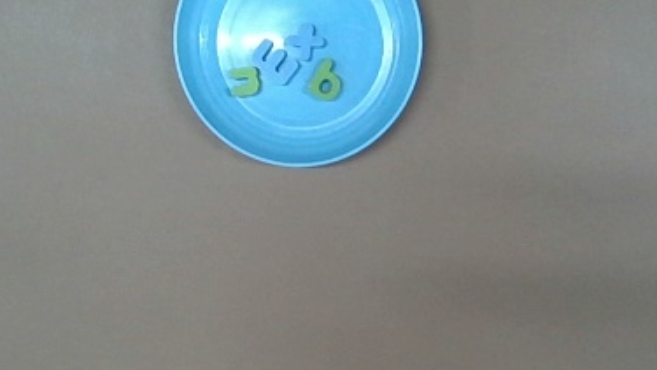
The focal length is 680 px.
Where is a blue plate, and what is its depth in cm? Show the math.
Position in the image: (298, 16)
Endpoints: (174, 39), (421, 39)
Apparent size = 421 − 174 = 247 px
True size ≈ 20.0 cm
Depth = focal length × true size ÷ apparent size = 680 × 20.0 ÷ 247 = 55.1 cm
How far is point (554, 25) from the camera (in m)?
0.57
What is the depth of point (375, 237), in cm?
59.3
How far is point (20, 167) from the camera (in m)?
0.58
